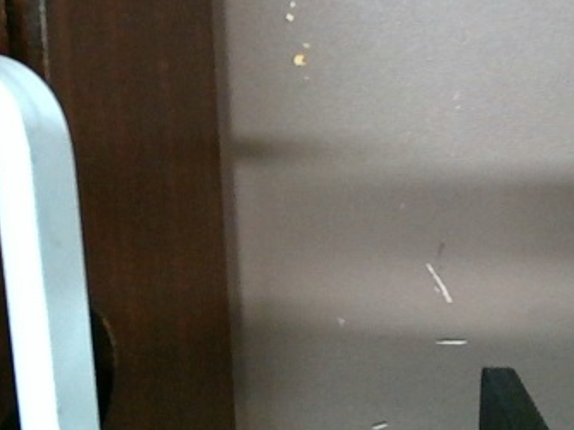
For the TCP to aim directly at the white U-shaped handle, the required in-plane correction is 4 centimetres left and 7 centimetres up.
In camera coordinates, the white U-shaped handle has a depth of 11 centimetres.
